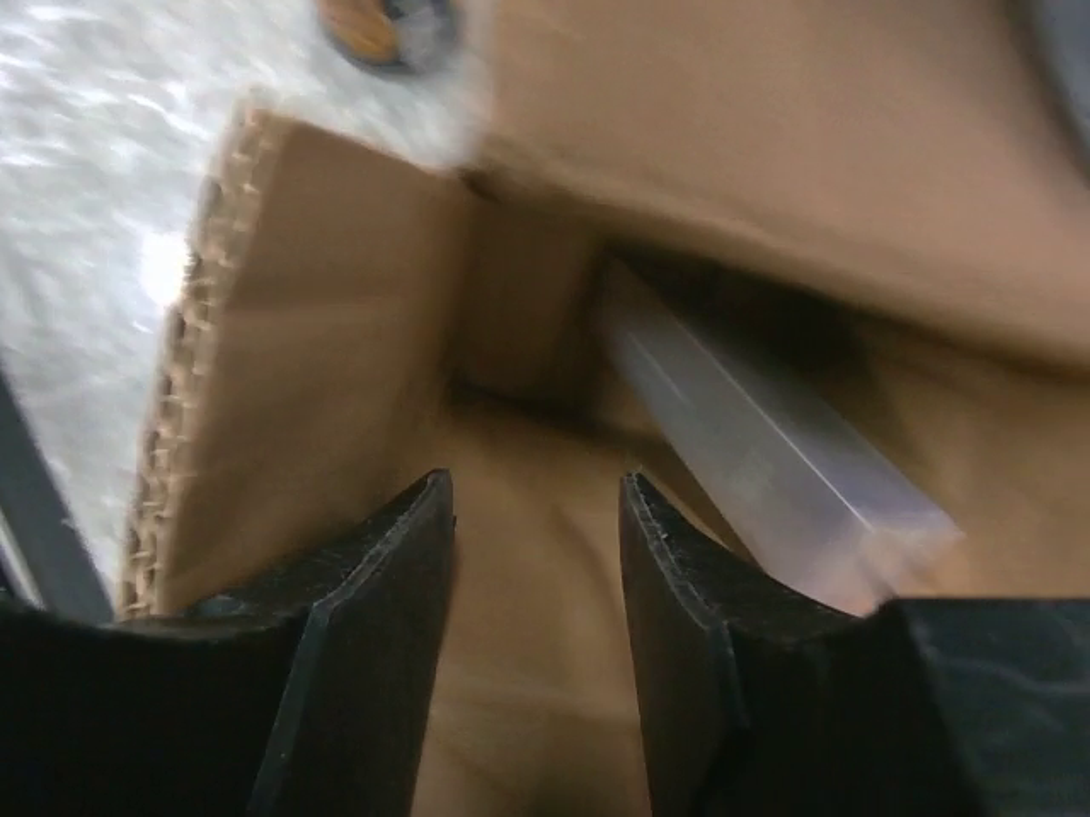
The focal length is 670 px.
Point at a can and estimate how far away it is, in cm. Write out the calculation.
Pixel: (411, 34)
Edge pixels: (331, 35), (455, 35)
Span in pixels = 455 - 331 = 124 px
Actual span ~ 5.9 cm
Distance = focal length * actual span / span in pixels = 670 * 5.9 / 124 = 31.9 cm
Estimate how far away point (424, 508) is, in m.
0.119
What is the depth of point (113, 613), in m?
0.311
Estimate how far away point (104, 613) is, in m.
0.310
